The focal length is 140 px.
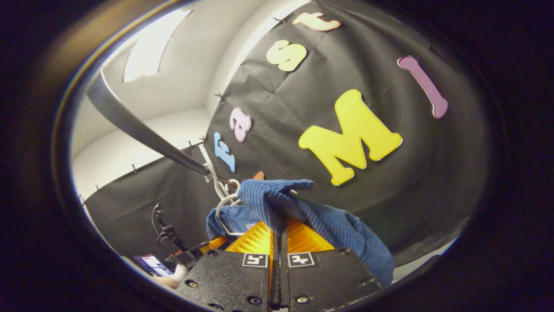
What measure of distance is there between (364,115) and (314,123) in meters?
0.213

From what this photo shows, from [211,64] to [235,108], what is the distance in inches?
54.25

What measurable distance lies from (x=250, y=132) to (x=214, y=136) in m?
0.405

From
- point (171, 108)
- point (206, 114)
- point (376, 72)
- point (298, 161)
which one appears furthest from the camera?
point (206, 114)

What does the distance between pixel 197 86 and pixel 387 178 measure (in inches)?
95.36

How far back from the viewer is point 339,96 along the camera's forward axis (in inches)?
17.83

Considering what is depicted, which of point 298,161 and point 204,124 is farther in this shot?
point 204,124

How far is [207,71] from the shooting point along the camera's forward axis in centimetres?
148.1

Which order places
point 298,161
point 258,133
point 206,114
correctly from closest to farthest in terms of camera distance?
point 298,161, point 258,133, point 206,114

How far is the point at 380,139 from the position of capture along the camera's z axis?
0.383 m

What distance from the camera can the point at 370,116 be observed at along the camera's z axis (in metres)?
0.387

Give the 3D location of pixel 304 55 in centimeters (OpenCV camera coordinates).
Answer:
(13.1, -54.9, 49.5)

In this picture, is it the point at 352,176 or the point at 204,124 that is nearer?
the point at 352,176

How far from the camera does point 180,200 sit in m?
0.992

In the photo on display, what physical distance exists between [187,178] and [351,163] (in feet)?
4.482

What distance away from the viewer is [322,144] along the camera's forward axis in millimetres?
541

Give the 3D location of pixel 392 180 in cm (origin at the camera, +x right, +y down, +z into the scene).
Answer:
(42.6, 9.9, 38.0)

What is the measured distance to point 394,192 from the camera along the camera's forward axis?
1.242 feet

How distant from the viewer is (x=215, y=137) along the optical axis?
3.352 ft

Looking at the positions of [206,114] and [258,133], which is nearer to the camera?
[258,133]

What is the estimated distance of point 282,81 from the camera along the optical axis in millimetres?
622

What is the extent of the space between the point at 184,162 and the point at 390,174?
59.0 centimetres

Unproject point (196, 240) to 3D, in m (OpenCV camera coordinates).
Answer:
(-0.684, 0.804, 0.828)
